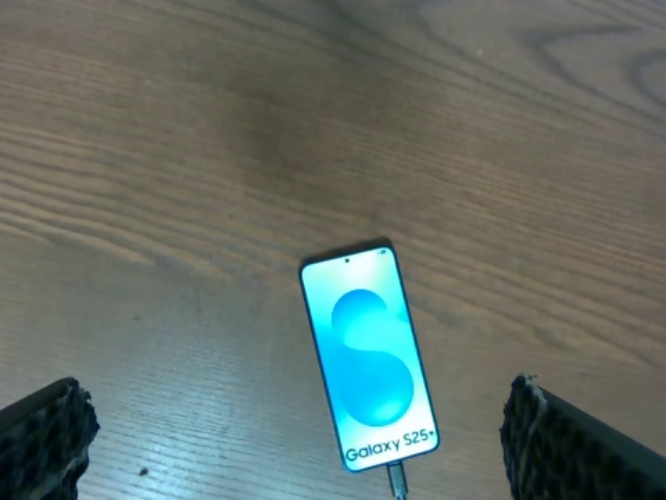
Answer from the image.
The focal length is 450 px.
Sideways, where's the phone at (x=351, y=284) compared to the fingertips? -> right by 3.7 cm
Estimate depth: the phone. -> 33.5 cm
